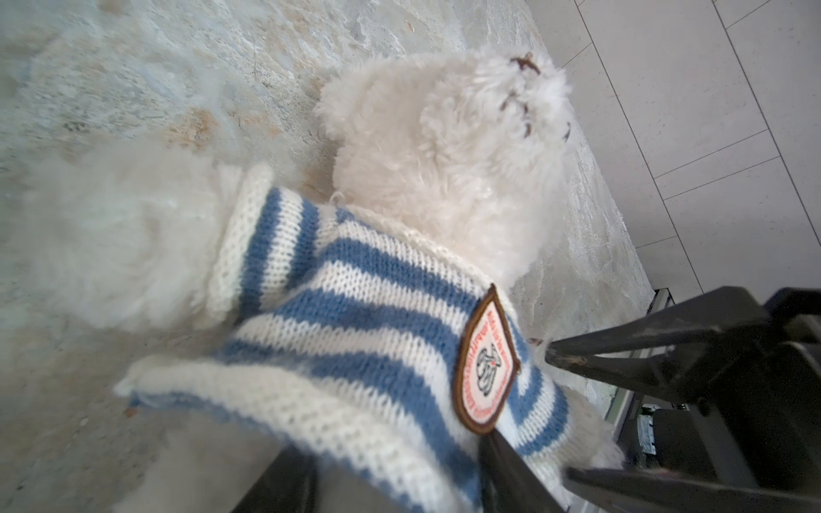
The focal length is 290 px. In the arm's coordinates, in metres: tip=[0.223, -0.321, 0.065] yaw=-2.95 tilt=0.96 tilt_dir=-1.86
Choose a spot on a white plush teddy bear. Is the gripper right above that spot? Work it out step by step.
White plush teddy bear: pixel (363, 287)
Going straight down, the gripper lands at: (325, 421)
Error right in the image ≈ -0.022 m, ignoring height (the point only appears right of the landing spot because of the viewpoint)
Error up in the image ≈ 0.040 m
Image right, in the arm's axes = (cos(yaw), sin(yaw)) = (cos(-2.95), sin(-2.95)) = (-0.982, -0.190)
Image up, in the arm's axes = (-sin(yaw), cos(yaw)) = (0.190, -0.982)
Move = error right * image right + error up * image up = -0.022 * (-0.982, -0.190) + 0.040 * (0.190, -0.982) = (0.029, -0.035) m
Goal = tip + move = (0.223, -0.321) + (0.029, -0.035) = (0.252, -0.356) m
Length of the move = sqrt(0.029^2 + (-0.035)^2) = 0.045 m
Lined up (within 0.02 m)? 0.045 >= 0.02, so no
